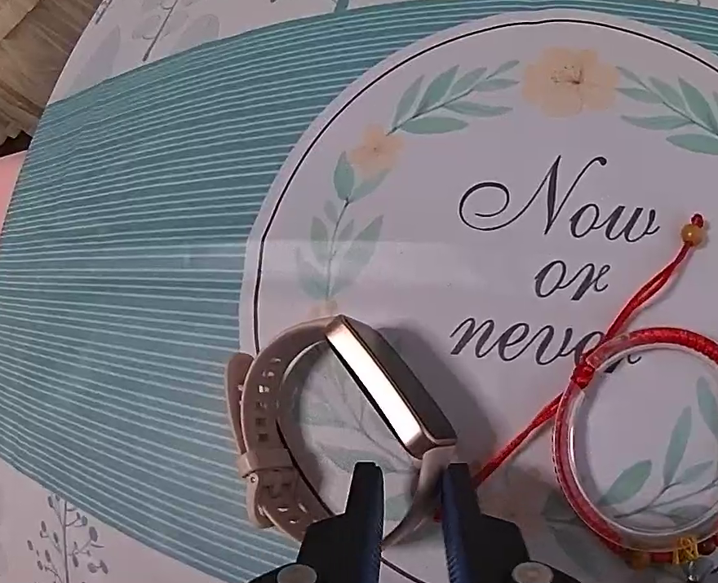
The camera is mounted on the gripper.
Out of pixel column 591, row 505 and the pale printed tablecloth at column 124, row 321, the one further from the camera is the pale printed tablecloth at column 124, row 321.
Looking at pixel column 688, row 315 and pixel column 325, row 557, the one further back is pixel column 688, row 315.
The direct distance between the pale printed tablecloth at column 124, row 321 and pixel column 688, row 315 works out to 206 mm.
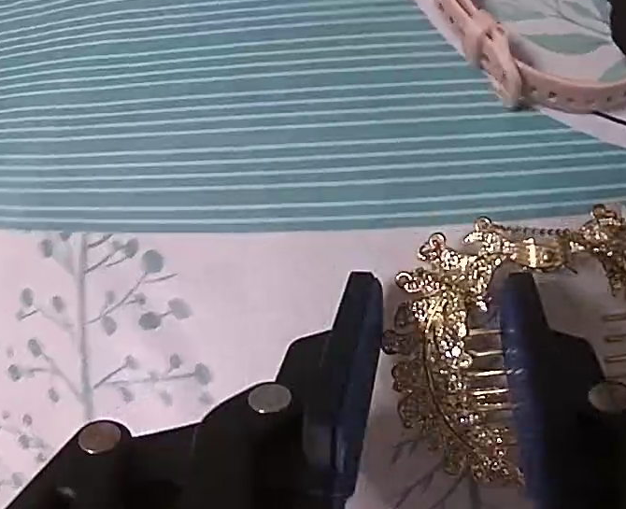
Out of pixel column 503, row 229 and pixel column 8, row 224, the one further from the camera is pixel column 8, row 224.
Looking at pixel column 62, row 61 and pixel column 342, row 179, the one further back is pixel column 62, row 61.
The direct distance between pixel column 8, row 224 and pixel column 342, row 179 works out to 111 mm.
